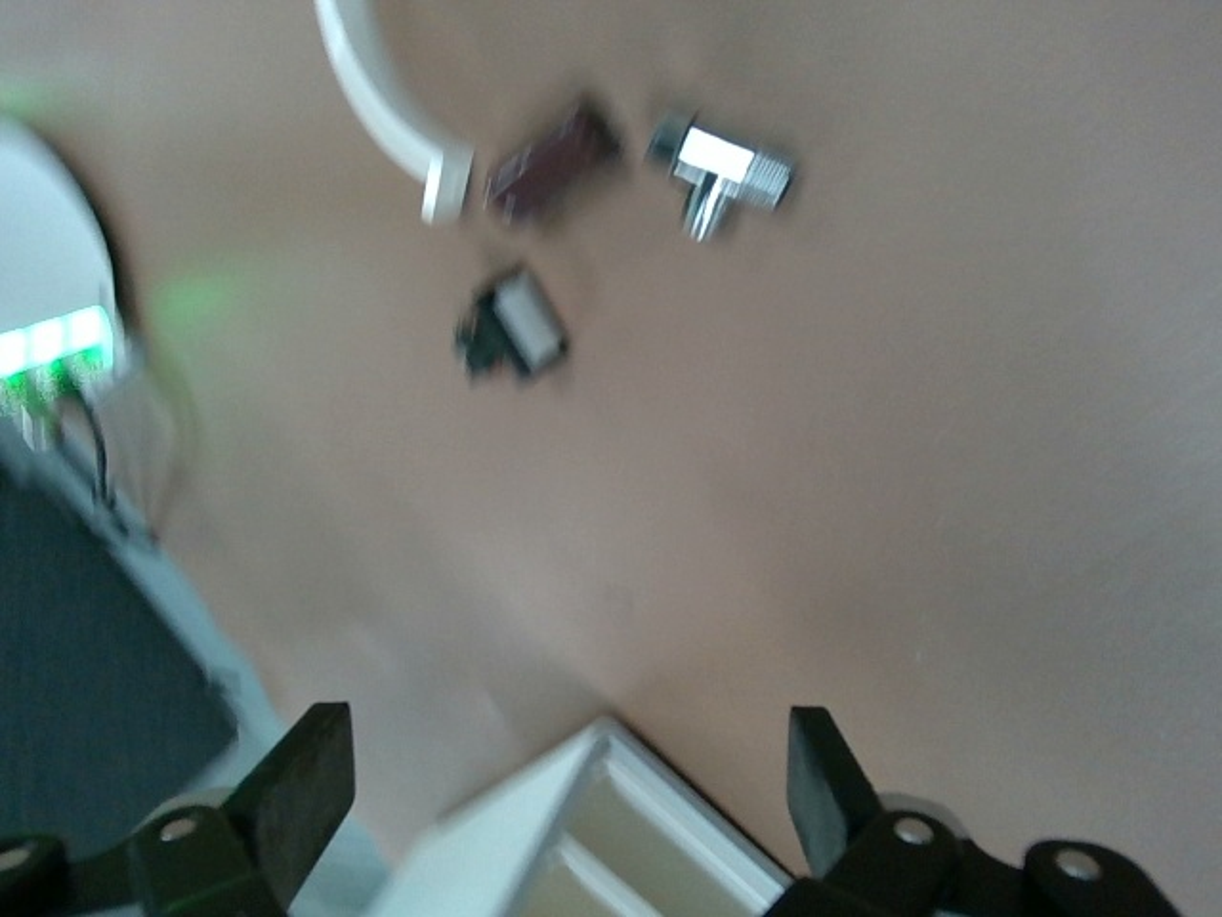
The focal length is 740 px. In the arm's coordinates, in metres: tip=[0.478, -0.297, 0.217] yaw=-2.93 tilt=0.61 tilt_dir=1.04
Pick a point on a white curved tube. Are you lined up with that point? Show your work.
White curved tube: pixel (382, 96)
Going straight down, the gripper lands at: (802, 378)
Gap right in the picture: about -0.208 m
Gap up in the picture: about 0.115 m
Picture right, in the arm's axes = (cos(yaw), sin(yaw)) = (cos(-2.93), sin(-2.93)) = (-0.978, -0.210)
Picture up, in the arm's axes = (-sin(yaw), cos(yaw)) = (0.210, -0.978)
Move = gap right * picture right + gap up * picture up = -0.208 * (-0.978, -0.210) + 0.115 * (0.210, -0.978) = (0.228, -0.069) m
New position = tip + move = (0.478, -0.297) + (0.228, -0.069) = (0.706, -0.366) m
Distance to move = sqrt(0.228^2 + (-0.069)^2) = 0.238 m
Lined up (within 0.02 m)? 0.238 >= 0.02, so no
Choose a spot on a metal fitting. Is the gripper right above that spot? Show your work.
Metal fitting: pixel (722, 172)
Going straight down, the gripper lands at: (802, 378)
Gap right in the picture: about -0.037 m
Gap up in the picture: about 0.090 m
Picture right, in the arm's axes = (cos(yaw), sin(yaw)) = (cos(-2.93), sin(-2.93)) = (-0.978, -0.210)
Picture up, in the arm's axes = (-sin(yaw), cos(yaw)) = (0.210, -0.978)
Move = gap right * picture right + gap up * picture up = -0.037 * (-0.978, -0.210) + 0.090 * (0.210, -0.978) = (0.055, -0.080) m
New position = tip + move = (0.478, -0.297) + (0.055, -0.080) = (0.533, -0.377) m
Distance to move = sqrt(0.055^2 + (-0.080)^2) = 0.097 m
Lined up (within 0.02 m)? 0.097 >= 0.02, so no
